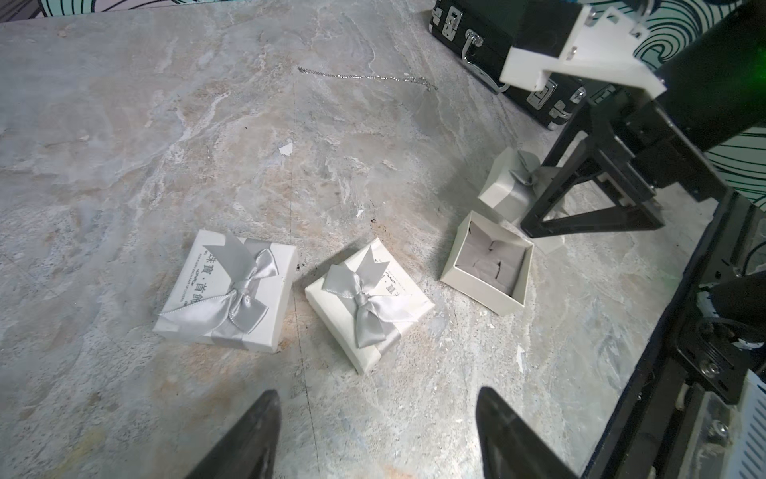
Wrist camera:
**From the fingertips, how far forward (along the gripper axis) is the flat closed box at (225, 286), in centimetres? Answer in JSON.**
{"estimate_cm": 9.4}

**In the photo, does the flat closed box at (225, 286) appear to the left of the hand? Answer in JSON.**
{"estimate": true}

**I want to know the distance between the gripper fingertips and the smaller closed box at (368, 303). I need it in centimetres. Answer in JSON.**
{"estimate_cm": 10.5}

